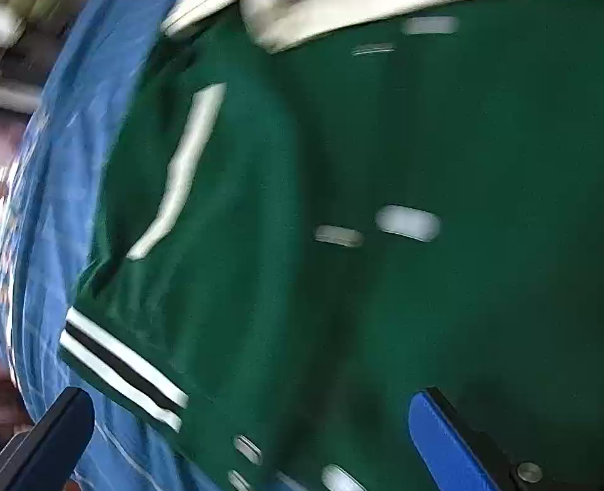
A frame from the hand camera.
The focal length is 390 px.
How far into the scene is the green jacket at (465, 240), counting from the camera?
=> About 16.5 cm.
How far into the scene is the surface at (256, 122), counting from the camera?
=> About 24.4 cm.
How far into the scene is the surface at (270, 348), counting from the camera?
=> About 18.7 cm.
